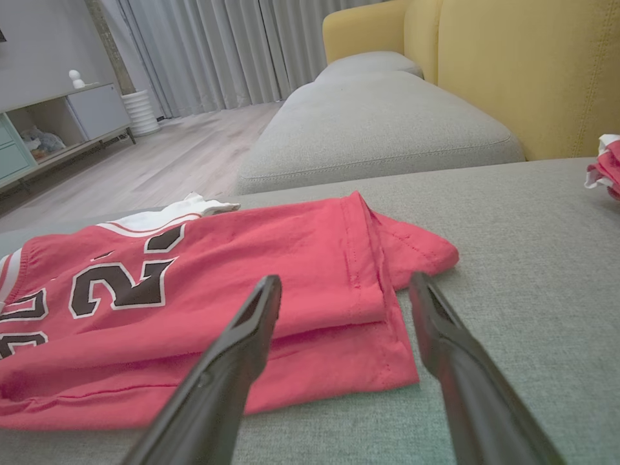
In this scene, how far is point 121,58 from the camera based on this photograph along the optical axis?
9.881 ft

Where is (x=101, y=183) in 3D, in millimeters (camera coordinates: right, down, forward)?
(-1232, -285, 2014)

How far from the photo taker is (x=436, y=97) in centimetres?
77.2

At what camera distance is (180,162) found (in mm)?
2103

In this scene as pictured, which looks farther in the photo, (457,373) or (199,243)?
(199,243)

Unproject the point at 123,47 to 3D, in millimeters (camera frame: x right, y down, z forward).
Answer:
(-1782, -1774, 3308)

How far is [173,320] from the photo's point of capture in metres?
0.180

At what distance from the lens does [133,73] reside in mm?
3374

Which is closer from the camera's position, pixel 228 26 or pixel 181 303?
pixel 181 303

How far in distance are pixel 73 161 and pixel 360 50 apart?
2.430 metres

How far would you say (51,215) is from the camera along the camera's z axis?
170.7 cm

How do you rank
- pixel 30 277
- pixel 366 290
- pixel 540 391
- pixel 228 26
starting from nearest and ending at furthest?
pixel 540 391 < pixel 366 290 < pixel 30 277 < pixel 228 26

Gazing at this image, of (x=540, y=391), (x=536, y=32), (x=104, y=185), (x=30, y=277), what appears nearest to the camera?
(x=540, y=391)

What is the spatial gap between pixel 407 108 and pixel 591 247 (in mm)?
566

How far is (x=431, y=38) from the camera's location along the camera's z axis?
1390mm

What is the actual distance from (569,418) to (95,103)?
310.9cm

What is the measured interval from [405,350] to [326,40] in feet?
9.388

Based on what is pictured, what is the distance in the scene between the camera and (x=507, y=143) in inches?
21.20

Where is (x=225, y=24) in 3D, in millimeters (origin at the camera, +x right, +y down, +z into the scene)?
(-806, -2005, 3288)

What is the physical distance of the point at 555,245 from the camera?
0.204 meters

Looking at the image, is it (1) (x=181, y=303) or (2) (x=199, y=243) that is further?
(2) (x=199, y=243)

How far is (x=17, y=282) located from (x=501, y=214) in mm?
411

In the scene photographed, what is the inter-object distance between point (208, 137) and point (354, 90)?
1.844m
